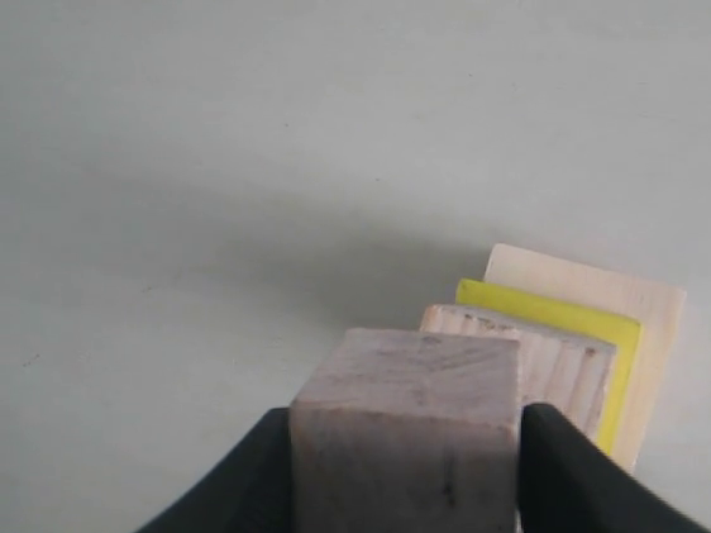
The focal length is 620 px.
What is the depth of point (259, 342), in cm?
40.3
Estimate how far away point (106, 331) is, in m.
0.45
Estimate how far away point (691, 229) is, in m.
0.32
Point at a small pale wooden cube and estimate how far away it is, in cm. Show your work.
Position in the image: (402, 423)
Opposite edges: (294, 468), (515, 468)
Apparent span = 515 - 294 = 221 px
True span: about 3.6 cm
Depth = focal length * true span / apparent span = 620 * 3.6 / 221 = 10.1 cm
